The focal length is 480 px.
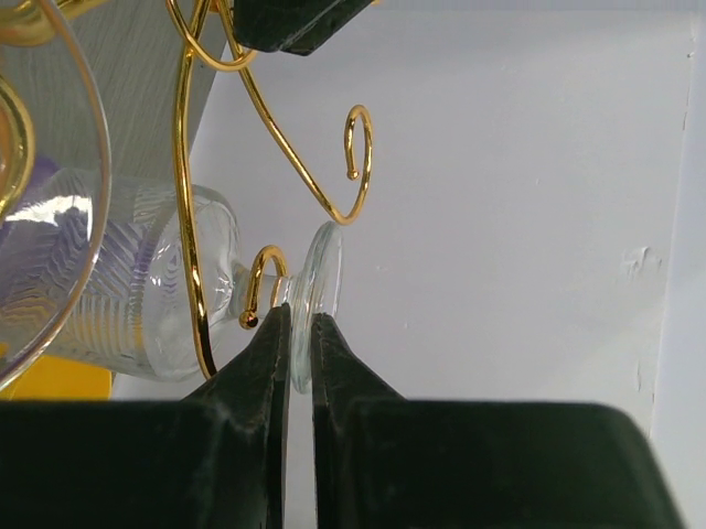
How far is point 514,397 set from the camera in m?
0.511

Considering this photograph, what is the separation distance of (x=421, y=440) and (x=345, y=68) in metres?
0.682

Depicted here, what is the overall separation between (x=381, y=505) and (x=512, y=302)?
533 millimetres

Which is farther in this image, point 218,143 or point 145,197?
point 218,143

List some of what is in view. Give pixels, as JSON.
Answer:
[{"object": "clear wine glass", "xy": [139, 289]}]

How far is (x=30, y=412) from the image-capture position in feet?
0.104

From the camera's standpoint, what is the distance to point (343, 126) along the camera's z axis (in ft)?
2.077

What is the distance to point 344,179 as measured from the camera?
0.613 metres

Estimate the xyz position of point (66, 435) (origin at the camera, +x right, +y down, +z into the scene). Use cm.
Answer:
(-2.0, 1.2, 3.1)

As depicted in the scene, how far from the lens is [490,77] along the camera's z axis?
0.609 metres

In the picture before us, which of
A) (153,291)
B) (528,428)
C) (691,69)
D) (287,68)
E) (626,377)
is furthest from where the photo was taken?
(287,68)

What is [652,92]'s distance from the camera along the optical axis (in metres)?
0.566

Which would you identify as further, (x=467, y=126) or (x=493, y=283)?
(x=467, y=126)

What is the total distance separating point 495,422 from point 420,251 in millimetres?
540

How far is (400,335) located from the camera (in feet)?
1.800

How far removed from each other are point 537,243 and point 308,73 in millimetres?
381

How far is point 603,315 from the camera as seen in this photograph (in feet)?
1.692

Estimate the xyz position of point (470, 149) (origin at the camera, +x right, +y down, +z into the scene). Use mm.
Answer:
(140, -139, 590)
